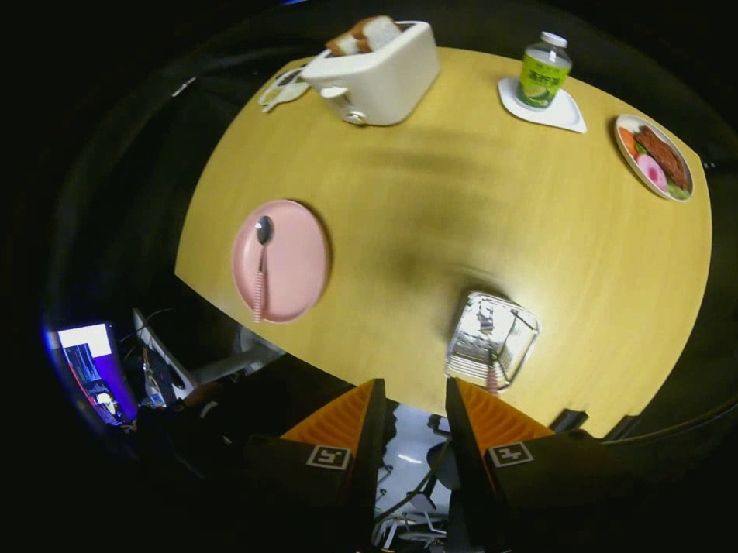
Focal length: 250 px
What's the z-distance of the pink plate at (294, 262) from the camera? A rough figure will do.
Maybe 16 inches.

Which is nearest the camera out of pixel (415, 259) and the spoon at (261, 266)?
That would be pixel (415, 259).

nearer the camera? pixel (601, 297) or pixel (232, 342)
Going with pixel (601, 297).

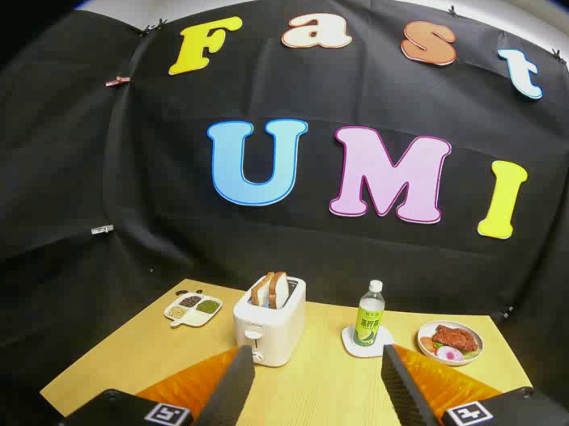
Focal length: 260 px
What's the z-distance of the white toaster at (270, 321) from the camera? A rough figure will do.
Maybe 19 inches.

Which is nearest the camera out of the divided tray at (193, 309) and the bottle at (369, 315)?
That would be the bottle.

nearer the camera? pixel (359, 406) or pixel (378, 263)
Going with pixel (359, 406).

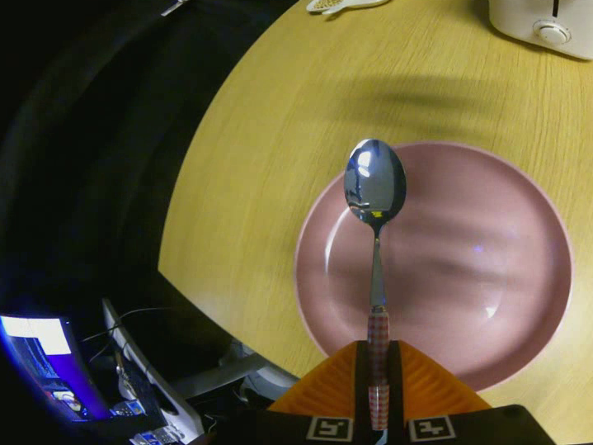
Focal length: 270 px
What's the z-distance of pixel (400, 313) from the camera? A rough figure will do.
Maybe 7 inches.

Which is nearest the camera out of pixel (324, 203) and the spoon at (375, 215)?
That would be the spoon at (375, 215).

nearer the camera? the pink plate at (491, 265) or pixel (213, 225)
Going with the pink plate at (491, 265).

